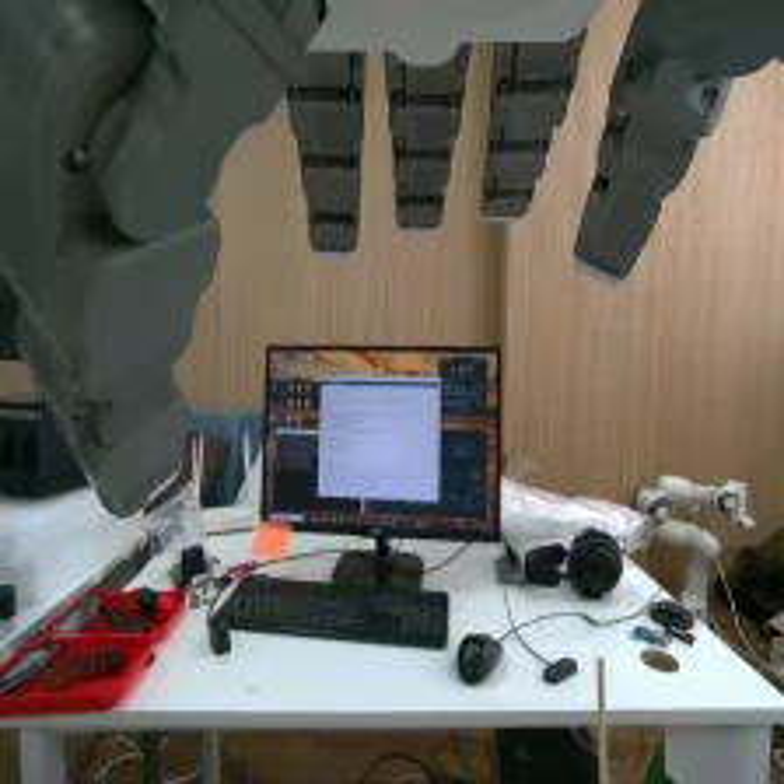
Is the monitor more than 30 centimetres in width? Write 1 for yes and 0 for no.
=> 1
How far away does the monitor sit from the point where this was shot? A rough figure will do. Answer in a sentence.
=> The depth is 107 centimetres.
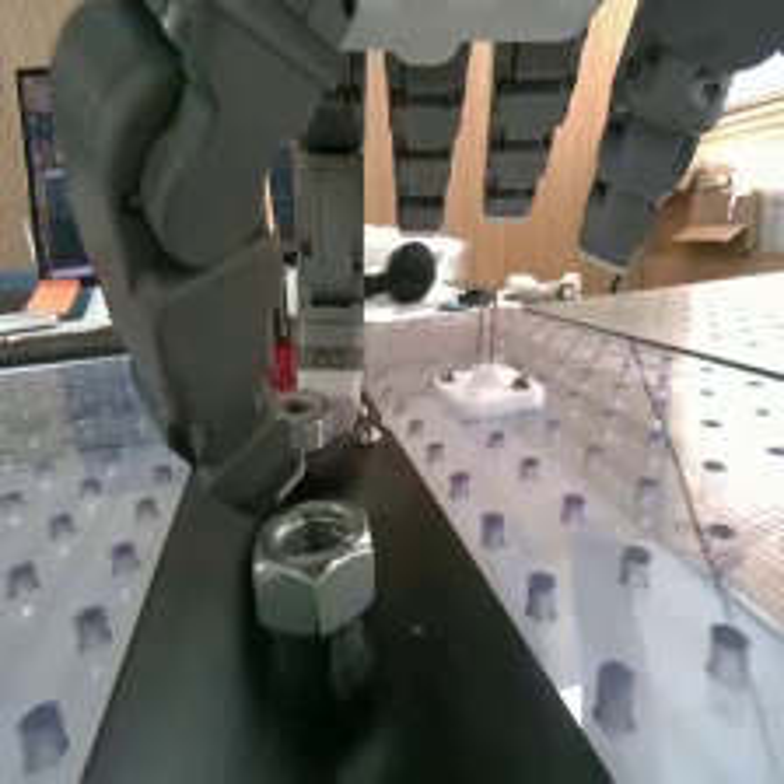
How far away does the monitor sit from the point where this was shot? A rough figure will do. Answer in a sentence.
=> The depth is 94 centimetres.
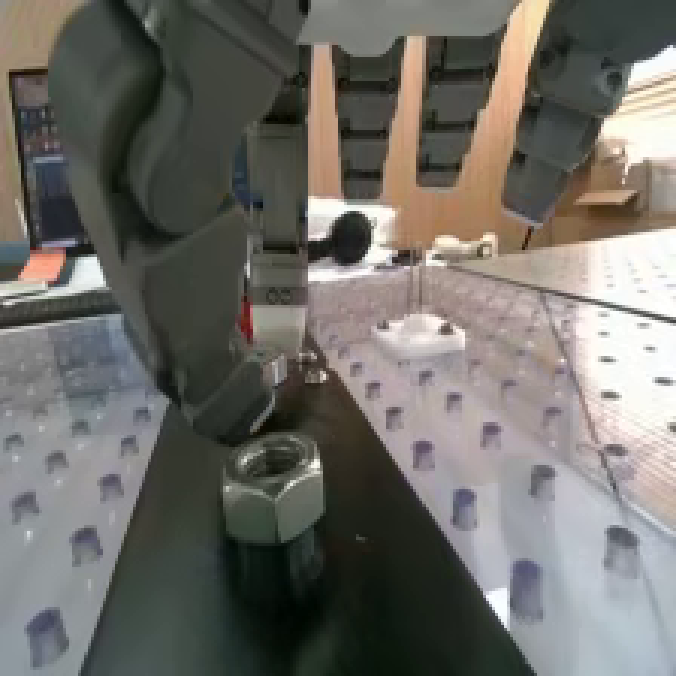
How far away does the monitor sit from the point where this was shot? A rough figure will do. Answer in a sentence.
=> The depth is 94 centimetres.
